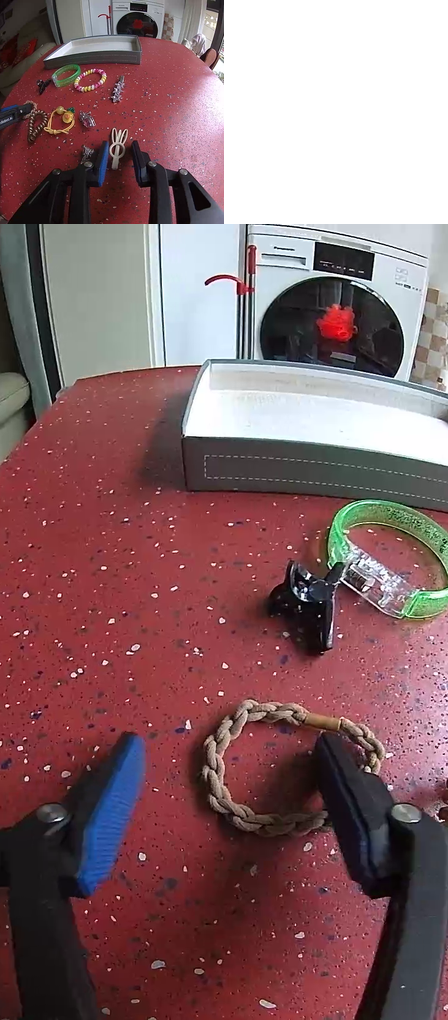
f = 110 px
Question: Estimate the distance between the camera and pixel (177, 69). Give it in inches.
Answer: about 9.1 inches

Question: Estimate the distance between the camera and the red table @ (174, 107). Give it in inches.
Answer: about 6.1 inches

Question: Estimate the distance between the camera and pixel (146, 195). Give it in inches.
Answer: about 3.4 inches

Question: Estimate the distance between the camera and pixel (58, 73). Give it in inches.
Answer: about 9.3 inches

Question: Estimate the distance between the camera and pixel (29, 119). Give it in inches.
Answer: about 5.6 inches

